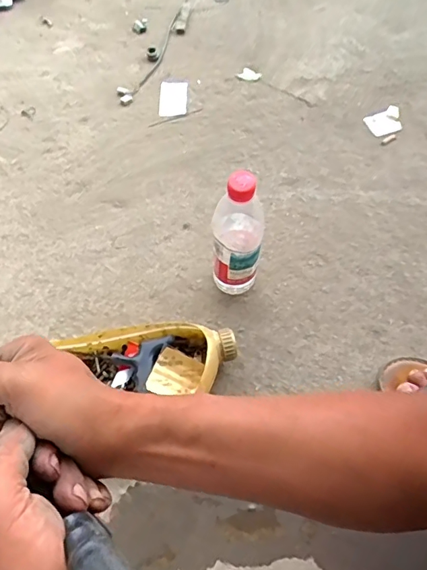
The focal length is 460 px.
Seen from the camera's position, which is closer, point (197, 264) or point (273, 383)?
point (273, 383)

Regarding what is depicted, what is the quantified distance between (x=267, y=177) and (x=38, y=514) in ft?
1.96

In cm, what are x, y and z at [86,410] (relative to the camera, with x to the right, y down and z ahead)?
(-7.8, 7.7, 27.9)

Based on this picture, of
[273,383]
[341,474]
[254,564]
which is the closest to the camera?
[341,474]

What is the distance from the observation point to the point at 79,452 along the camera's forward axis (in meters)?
0.28

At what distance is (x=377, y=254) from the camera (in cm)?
67.3

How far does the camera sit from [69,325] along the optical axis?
64.5cm

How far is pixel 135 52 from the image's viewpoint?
0.84 m

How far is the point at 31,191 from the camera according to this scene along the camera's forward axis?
2.416ft

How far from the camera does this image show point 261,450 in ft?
1.00

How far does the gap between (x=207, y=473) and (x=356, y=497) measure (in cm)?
10.0

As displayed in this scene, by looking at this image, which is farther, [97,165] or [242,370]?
[97,165]

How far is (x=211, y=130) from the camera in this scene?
0.77 metres

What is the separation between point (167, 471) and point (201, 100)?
67.0 cm

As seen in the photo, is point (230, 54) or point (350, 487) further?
point (230, 54)

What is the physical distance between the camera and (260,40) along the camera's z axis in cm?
79.4

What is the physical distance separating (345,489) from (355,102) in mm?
597

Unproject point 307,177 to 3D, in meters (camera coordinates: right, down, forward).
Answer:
(0.149, -0.170, 0.724)

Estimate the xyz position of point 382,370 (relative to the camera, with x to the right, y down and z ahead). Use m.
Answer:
(0.222, 0.112, 0.599)

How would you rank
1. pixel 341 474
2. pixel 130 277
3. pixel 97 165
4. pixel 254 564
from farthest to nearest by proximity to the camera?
1. pixel 97 165
2. pixel 130 277
3. pixel 254 564
4. pixel 341 474

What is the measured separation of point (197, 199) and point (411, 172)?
33.2 cm

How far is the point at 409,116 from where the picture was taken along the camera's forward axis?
2.264 ft

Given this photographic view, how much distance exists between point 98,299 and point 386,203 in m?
0.45
